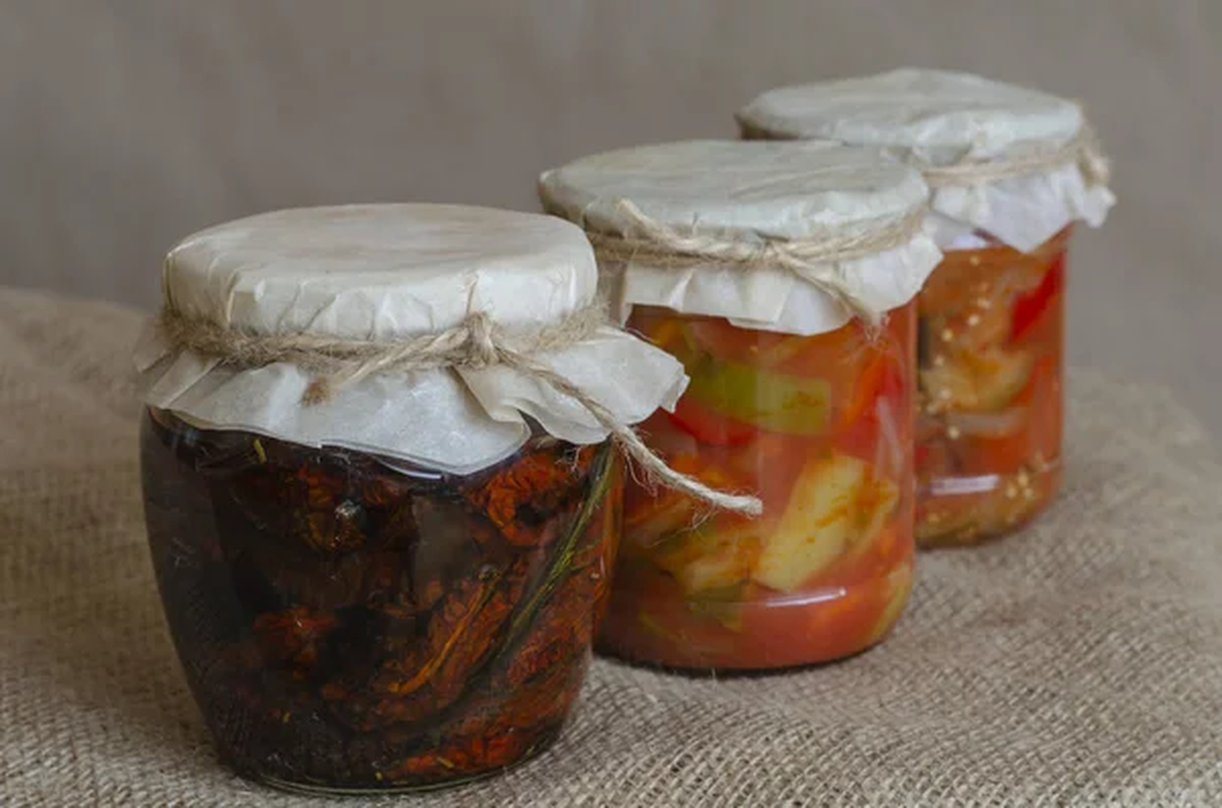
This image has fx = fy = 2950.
estimated depth of the jar of sun-dried tomatoes located at column 385, row 487 ... 57.0 cm
farther target (the yellow vegetable chunk located at column 823, row 520, the white paper cover located at column 398, row 304) ... the yellow vegetable chunk
est. distance the white paper cover located at column 398, row 304 to the green vegetable piece located at column 762, row 397 ... 12.0 cm
range to the twine tied around jar located at column 440, row 355 ... 56.6 cm
